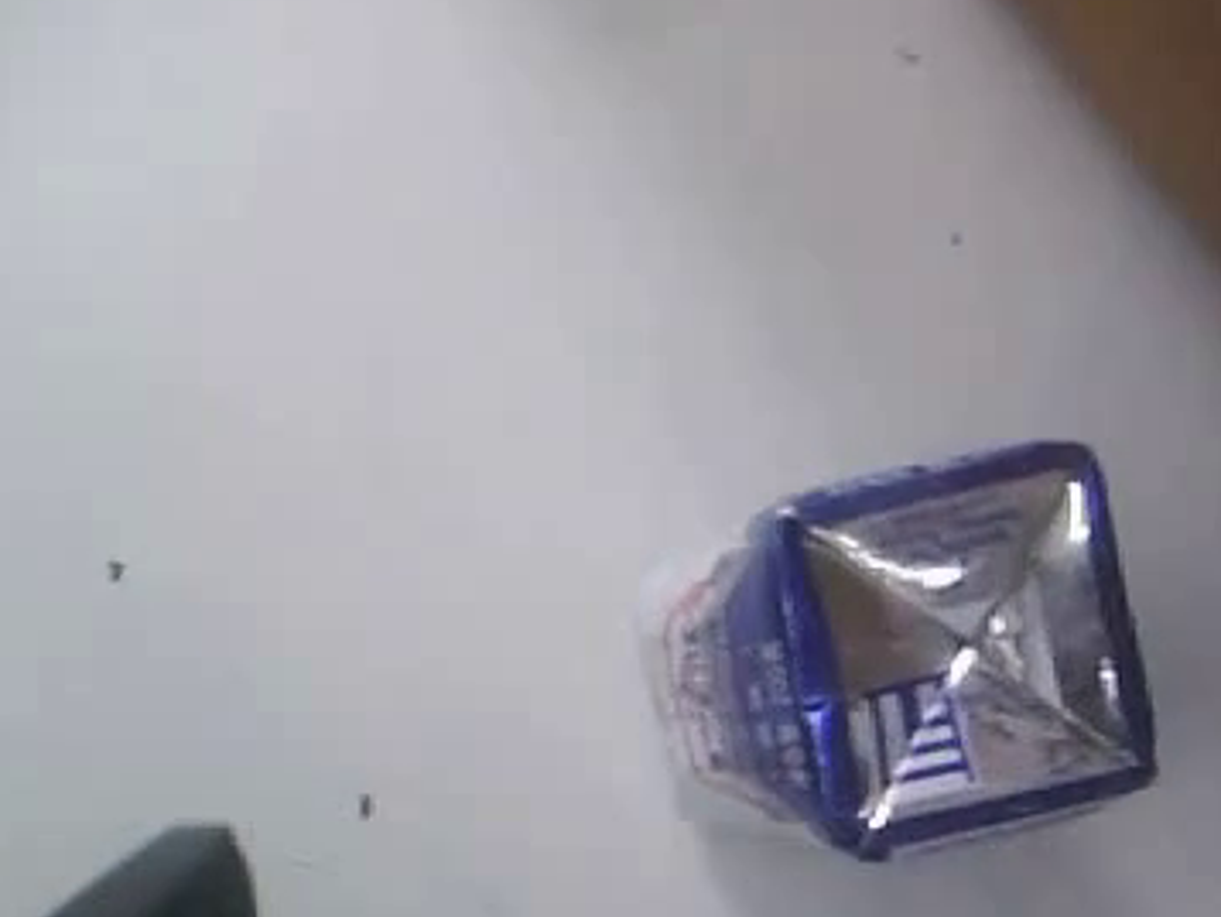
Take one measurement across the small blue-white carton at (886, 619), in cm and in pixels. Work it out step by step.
Physical span ~ 4.4 cm
Endpoints: (855, 479), (935, 840)
Span in the image = sqrt((935 - 855)**2 + (840 - 479)**2) = 370 px
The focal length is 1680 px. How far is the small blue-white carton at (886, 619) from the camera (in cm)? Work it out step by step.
Depth = focal length * physical span / span in the image = 1680 * 4.4 / 370 = 20.0 cm
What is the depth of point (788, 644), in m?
0.198
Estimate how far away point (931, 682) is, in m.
0.197
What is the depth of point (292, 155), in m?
0.305
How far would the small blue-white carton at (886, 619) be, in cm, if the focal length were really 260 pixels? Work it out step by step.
Depth = focal length * physical span / span in the image = 260 * 4.4 / 370 = 3.1 cm
